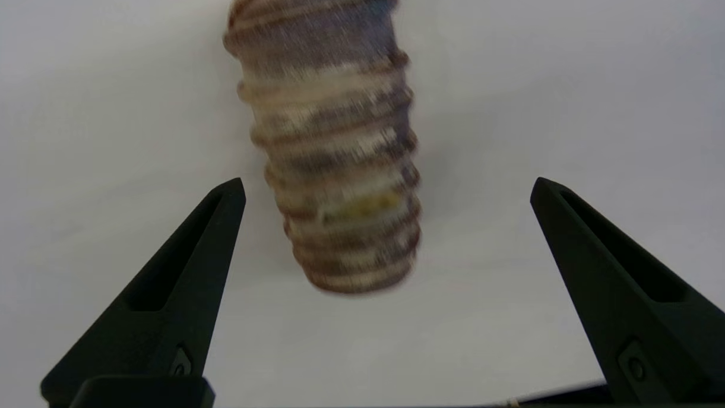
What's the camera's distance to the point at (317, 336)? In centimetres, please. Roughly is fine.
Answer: Approximately 25 cm.
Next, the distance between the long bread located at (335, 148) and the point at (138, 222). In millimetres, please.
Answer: 130 mm or so.
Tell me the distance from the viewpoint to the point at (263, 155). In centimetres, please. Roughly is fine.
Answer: Roughly 19 cm from the viewpoint.
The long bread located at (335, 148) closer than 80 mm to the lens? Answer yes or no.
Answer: no
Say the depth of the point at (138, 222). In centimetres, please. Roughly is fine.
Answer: 21 cm, roughly.
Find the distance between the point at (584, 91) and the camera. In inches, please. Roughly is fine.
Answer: Around 7 in.
